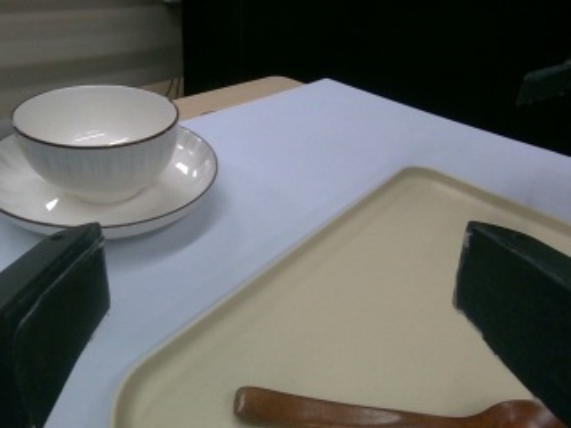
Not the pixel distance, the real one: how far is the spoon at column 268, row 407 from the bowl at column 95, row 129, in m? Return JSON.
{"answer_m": 0.256}

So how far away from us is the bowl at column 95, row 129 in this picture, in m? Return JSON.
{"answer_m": 0.325}

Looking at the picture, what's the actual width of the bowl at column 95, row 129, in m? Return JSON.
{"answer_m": 0.102}

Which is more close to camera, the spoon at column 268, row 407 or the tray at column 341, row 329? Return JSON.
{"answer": "spoon"}

